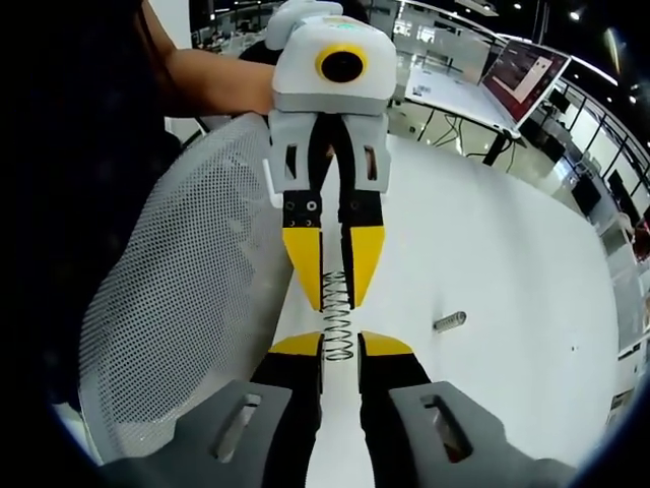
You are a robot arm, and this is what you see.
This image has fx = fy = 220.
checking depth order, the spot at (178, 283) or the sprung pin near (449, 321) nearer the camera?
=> The spot at (178, 283)
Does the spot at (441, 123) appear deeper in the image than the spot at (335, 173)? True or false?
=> True
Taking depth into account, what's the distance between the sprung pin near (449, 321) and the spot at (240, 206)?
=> 26.9cm
